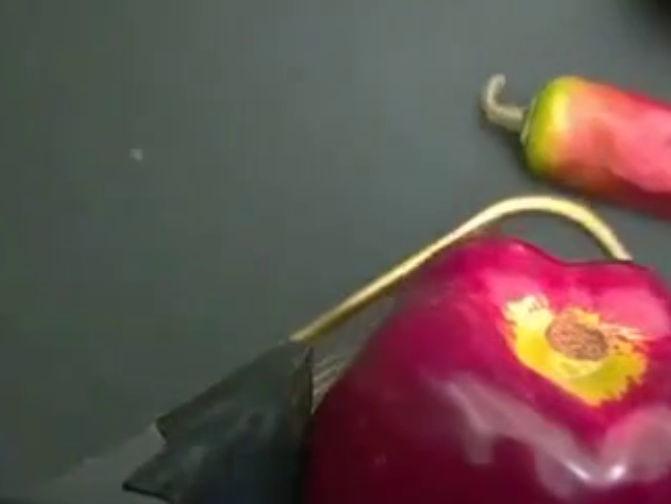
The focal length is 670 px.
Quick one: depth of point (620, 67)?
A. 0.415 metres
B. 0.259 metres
B
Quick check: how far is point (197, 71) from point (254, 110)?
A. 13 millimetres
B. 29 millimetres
B
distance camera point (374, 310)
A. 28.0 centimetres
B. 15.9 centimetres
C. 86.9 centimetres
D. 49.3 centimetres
A
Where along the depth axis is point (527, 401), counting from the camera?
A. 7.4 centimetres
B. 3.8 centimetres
A
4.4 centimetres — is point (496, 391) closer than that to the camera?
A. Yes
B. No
B
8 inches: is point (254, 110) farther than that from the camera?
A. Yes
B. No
A
